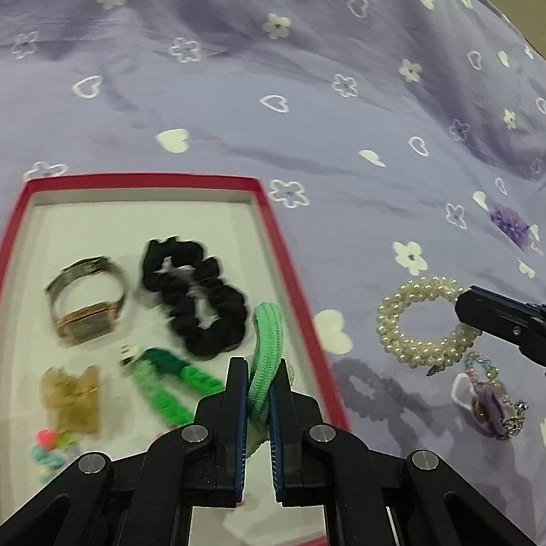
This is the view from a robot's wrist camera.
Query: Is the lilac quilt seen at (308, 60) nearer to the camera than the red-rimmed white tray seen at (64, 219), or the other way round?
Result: red-rimmed white tray
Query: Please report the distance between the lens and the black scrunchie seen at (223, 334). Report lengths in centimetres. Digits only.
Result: 21.6
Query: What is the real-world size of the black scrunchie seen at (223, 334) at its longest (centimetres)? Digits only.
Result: 9.2
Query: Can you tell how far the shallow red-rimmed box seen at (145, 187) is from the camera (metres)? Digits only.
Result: 0.275
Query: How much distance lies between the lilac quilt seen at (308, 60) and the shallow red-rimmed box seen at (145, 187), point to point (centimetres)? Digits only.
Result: 33.9
